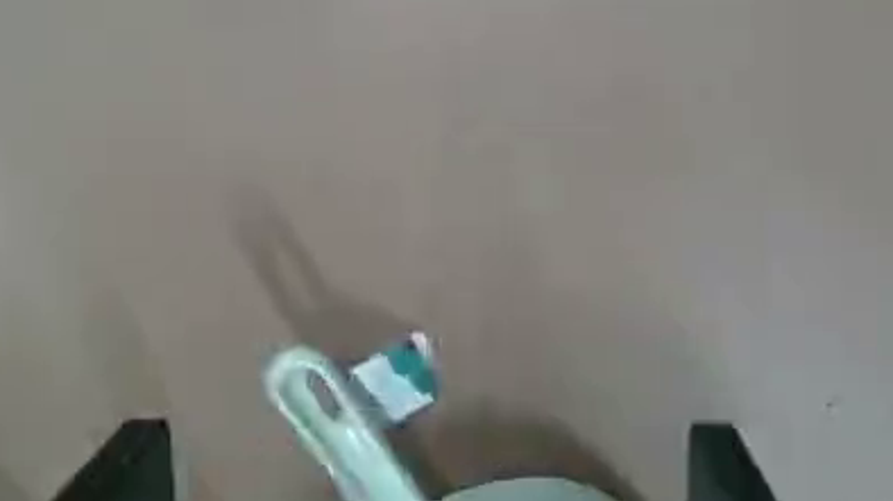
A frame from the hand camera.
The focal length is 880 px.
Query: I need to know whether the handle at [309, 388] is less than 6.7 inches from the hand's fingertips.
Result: No.
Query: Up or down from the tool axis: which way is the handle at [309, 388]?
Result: Down.
